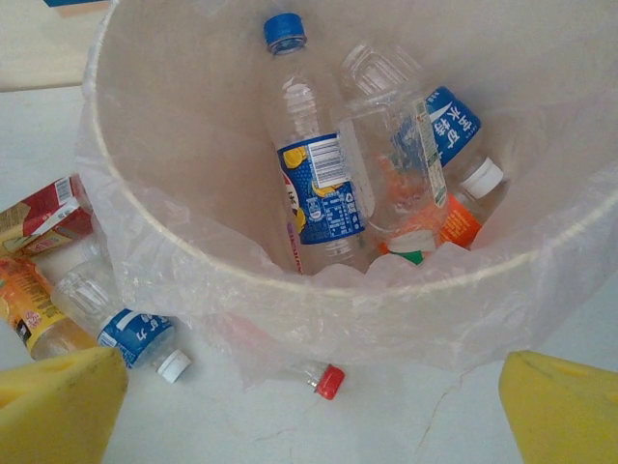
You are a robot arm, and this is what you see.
If a caption for this image read 'the white cap @ x=177, y=362 is on the right, the blue-capped bottle @ x=299, y=89 is on the left', would the caption contain an error?
a. yes b. no
a
If the image is turned a quarter turn clockwise, does the white cap @ x=177, y=362 end up higher or lower than the blue-capped bottle @ x=299, y=89?
a. lower b. higher
b
